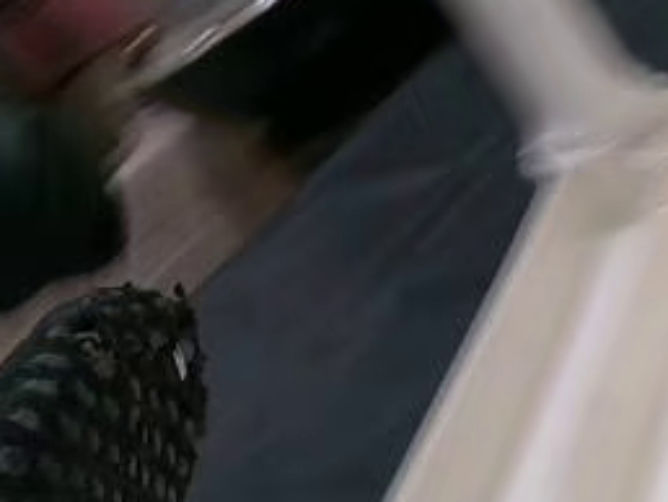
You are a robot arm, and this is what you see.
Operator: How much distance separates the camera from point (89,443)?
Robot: 7.9 cm
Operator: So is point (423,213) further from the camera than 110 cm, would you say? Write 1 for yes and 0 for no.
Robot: 0
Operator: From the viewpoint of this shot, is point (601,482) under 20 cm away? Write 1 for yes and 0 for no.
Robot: 0
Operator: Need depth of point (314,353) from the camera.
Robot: 42.9 cm
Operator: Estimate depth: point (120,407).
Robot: 8.4 cm
